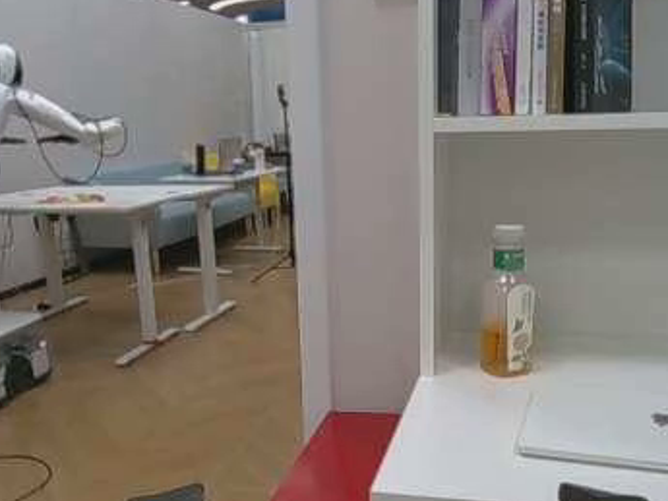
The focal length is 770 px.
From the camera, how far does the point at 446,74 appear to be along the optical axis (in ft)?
3.332

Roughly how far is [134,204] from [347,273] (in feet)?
8.011

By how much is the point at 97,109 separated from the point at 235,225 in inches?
63.48

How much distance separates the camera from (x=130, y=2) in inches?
228.51

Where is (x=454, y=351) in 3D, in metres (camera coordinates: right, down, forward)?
(0.181, 0.153, 1.138)

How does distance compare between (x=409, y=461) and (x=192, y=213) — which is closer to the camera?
(x=409, y=461)

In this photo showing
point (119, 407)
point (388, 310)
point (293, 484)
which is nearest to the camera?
point (293, 484)

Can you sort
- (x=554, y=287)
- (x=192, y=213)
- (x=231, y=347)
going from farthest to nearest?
(x=192, y=213) → (x=231, y=347) → (x=554, y=287)

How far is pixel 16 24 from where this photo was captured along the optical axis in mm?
5054

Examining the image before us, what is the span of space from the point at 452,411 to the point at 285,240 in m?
4.808

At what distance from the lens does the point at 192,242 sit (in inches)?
234.42

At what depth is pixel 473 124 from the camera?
0.870 m

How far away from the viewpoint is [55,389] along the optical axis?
3249mm

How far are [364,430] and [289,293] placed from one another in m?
3.376

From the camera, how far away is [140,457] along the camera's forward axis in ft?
8.354

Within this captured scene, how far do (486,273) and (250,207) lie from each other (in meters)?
5.178

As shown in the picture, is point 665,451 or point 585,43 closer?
point 665,451

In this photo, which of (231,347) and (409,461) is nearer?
(409,461)

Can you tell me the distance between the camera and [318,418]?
134.2 centimetres

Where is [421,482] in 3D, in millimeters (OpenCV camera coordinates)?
(84, 225, 720)

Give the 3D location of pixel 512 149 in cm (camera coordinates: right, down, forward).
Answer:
(27.4, -15.3, 118.6)

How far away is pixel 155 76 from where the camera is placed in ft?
18.642
